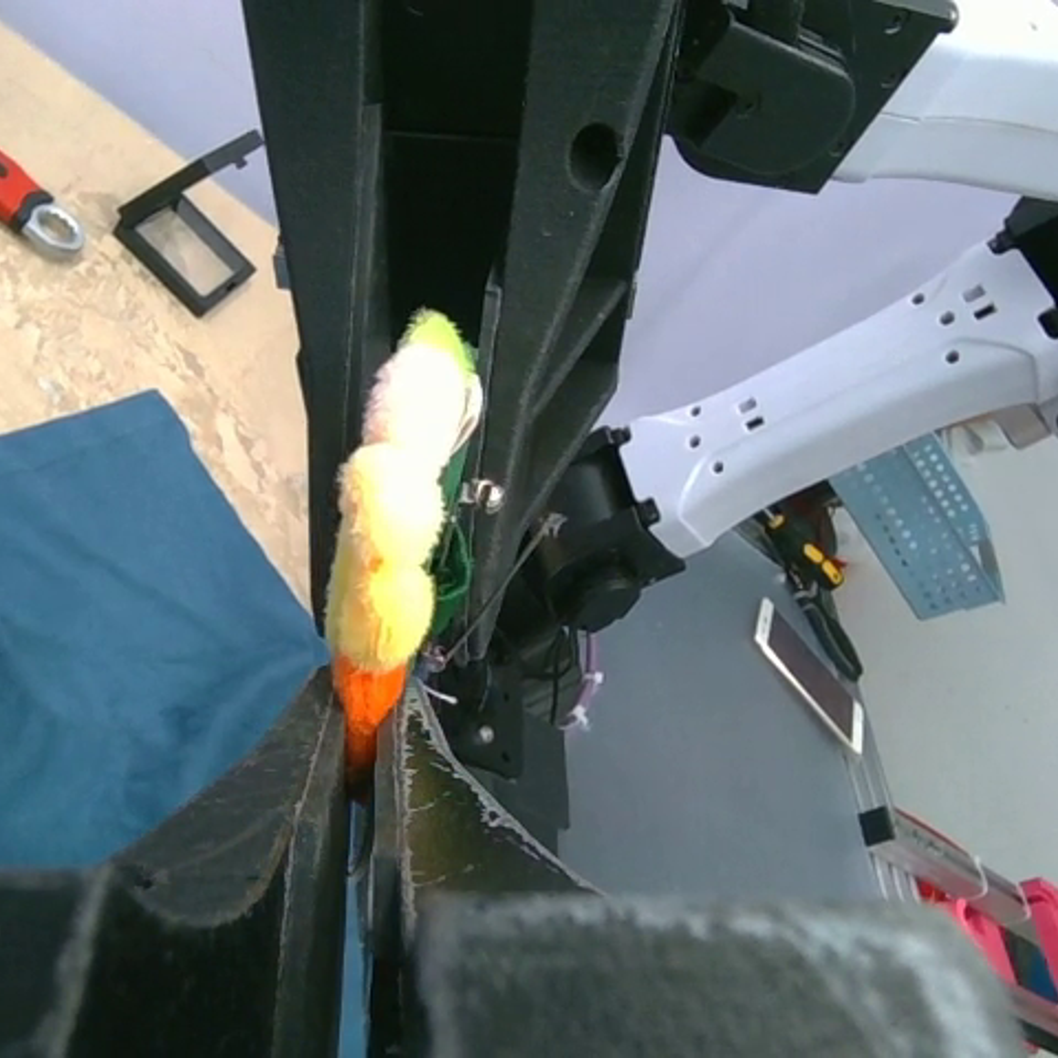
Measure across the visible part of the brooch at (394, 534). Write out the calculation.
Actual size ≈ 1.3 cm
Edge pixels: (341, 522), (437, 544)
Size in pixels = √((437 - 341)² + (544 - 522)²) = 98 px
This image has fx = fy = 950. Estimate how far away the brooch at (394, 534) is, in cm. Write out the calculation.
Distance = focal length · actual size / size in pixels = 950 · 1.3 / 98 = 12.6 cm
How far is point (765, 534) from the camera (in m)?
1.009
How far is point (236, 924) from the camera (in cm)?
4.6
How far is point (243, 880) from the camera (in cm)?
7.1
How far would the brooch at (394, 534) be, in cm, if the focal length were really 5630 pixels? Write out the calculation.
Distance = focal length · actual size / size in pixels = 5630 · 1.3 / 98 = 74.7 cm
